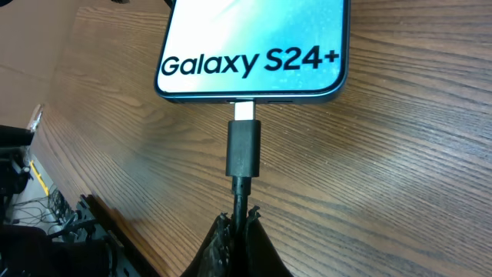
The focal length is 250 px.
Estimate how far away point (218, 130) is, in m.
0.330
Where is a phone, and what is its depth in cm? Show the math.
Location: (258, 50)
Endpoints: (161, 51), (347, 51)
Size in pixels = 347 - 161 = 186 px
Physical size ≈ 7.3 cm
Depth = focal length * physical size / size in pixels = 250 * 7.3 / 186 = 9.8 cm
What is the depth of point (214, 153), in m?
0.327
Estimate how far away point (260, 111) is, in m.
0.300
